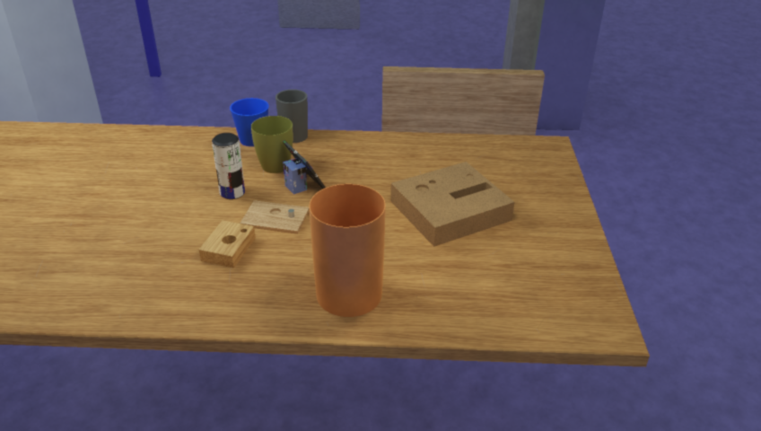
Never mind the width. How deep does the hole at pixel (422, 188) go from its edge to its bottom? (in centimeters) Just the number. 0.7
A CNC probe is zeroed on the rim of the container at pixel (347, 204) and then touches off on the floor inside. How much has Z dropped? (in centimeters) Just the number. 18.7
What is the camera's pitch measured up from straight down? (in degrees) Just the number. 54
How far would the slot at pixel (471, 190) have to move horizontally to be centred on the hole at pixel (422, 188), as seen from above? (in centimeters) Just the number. 9.8
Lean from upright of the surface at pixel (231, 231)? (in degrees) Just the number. 88
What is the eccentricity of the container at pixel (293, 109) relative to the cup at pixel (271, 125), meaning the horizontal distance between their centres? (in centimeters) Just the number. 13.9
